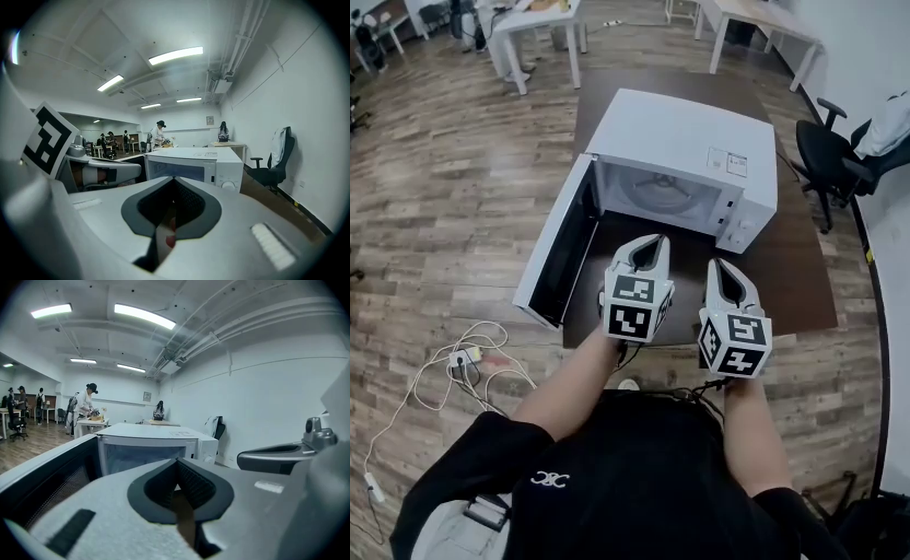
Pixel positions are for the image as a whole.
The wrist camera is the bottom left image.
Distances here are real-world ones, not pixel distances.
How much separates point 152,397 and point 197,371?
10.208ft

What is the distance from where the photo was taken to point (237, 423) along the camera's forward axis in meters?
1.44

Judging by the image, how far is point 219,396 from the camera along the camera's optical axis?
1.80m

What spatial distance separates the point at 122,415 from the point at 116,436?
4.67 m

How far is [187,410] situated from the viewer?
8.900ft

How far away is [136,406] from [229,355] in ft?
14.74

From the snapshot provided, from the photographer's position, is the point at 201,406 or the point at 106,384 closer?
the point at 201,406

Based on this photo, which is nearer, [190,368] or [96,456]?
[96,456]

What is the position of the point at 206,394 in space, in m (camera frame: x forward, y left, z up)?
(2.109, -0.797, 0.646)

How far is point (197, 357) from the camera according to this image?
2.40 m

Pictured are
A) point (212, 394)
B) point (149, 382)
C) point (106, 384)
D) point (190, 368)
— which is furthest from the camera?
point (149, 382)

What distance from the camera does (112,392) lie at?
3734mm

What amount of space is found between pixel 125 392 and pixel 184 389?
313.6 cm

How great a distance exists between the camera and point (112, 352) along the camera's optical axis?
260.5cm

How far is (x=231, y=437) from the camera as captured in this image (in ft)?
4.99

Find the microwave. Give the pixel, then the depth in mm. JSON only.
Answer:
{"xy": [154, 443], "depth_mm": 268}

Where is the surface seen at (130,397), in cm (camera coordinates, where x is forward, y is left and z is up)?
(423.5, 235.4, 115.5)

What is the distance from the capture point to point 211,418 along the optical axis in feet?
5.69
